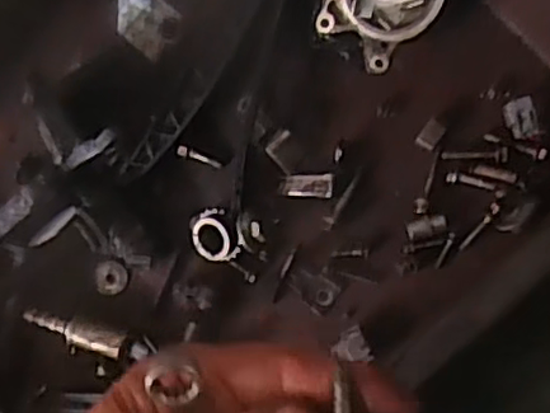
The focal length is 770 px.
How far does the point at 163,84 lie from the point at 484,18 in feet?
0.852

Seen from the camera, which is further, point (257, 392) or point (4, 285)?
point (4, 285)

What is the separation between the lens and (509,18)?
1.984 ft

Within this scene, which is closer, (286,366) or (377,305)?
(286,366)

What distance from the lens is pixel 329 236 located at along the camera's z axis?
0.609 m

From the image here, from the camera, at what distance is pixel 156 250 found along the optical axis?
62.6 cm

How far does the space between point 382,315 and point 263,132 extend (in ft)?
0.577

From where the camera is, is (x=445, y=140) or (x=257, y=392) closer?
(x=257, y=392)

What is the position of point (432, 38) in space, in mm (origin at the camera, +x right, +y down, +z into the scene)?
(126, -134, 624)

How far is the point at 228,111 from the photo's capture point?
0.618 metres

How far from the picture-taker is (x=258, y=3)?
1.939ft

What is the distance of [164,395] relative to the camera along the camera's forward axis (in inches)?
8.73

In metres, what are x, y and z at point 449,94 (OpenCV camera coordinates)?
(0.137, -0.088, 0.613)

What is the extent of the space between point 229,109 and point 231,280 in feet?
0.450

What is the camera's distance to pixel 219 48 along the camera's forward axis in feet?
1.991

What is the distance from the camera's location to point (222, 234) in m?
0.604

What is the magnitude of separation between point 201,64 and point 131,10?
9.0 centimetres

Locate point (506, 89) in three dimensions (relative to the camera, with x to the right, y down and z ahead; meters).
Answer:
(0.178, -0.090, 0.598)

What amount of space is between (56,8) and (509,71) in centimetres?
35.7

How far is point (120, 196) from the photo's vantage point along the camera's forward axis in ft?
2.045
